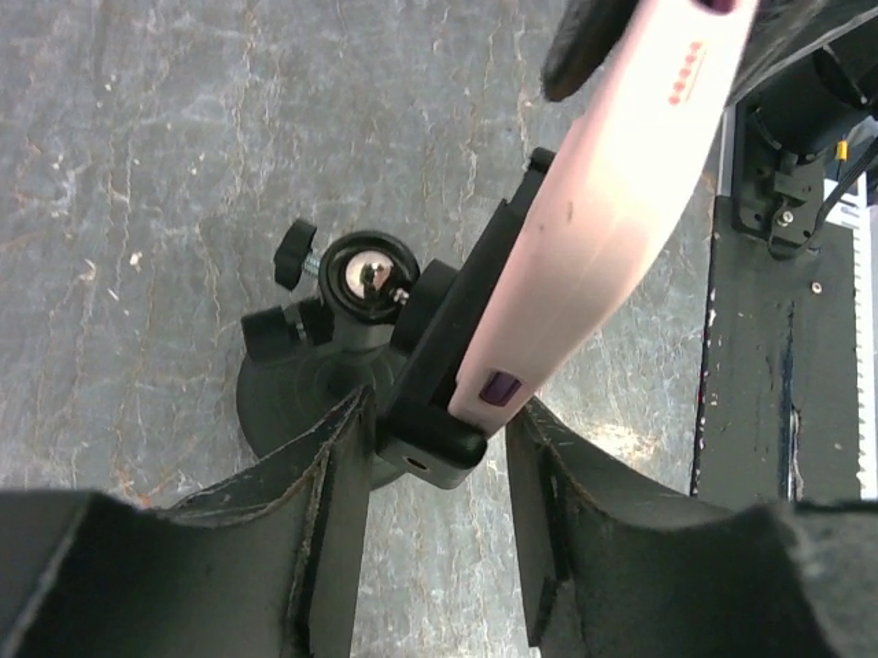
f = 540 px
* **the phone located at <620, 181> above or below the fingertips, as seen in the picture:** above
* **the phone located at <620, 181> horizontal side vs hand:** right
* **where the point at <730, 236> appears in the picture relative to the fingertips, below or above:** above
